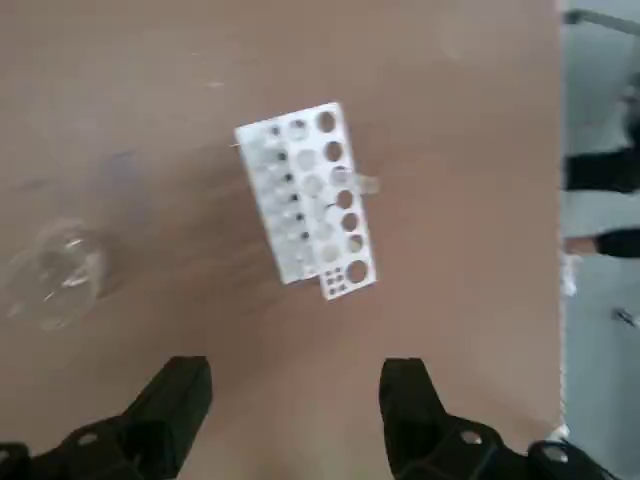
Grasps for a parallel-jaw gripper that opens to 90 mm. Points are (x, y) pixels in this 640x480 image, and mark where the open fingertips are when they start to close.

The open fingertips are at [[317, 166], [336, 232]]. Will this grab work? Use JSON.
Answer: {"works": false, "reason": "too_narrow"}

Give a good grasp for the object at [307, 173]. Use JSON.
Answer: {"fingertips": [[293, 212], [359, 194]]}

